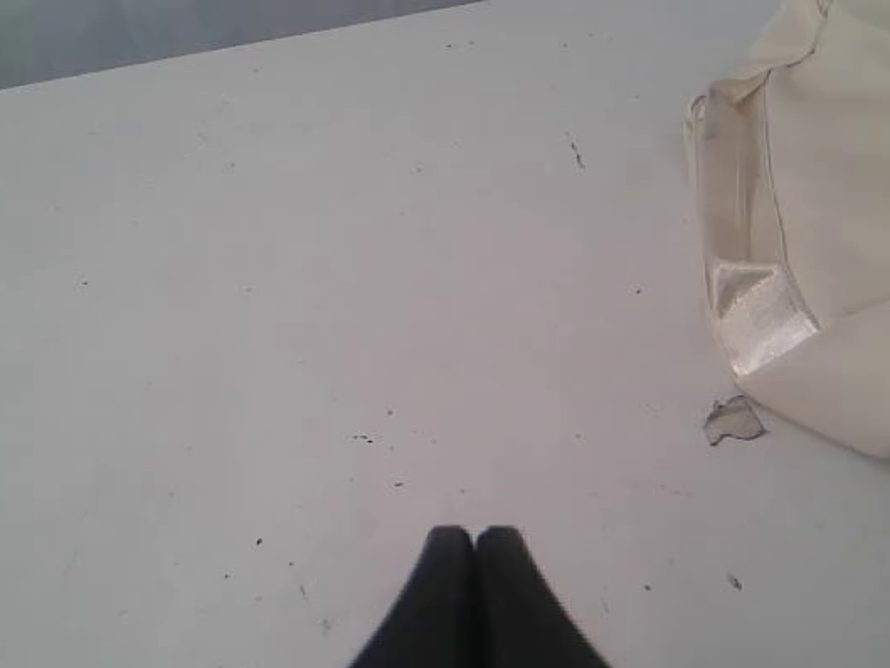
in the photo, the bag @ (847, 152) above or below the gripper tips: above
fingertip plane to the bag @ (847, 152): 245 millimeters
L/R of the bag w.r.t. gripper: right
